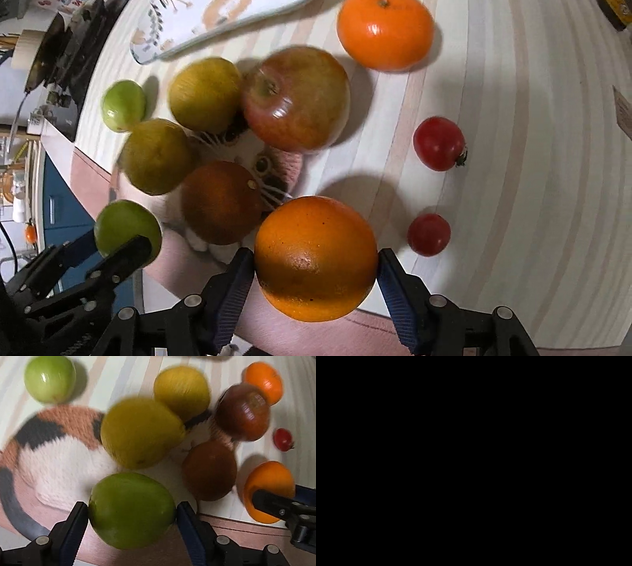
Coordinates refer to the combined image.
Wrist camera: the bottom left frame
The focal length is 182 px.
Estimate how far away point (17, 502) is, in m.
0.177
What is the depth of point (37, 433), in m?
0.188
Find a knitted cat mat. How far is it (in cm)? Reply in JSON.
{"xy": [58, 451], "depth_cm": 18.7}
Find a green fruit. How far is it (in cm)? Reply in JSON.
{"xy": [131, 509], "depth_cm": 9.9}
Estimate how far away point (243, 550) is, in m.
0.066
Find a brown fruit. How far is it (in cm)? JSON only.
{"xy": [210, 470], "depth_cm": 14.5}
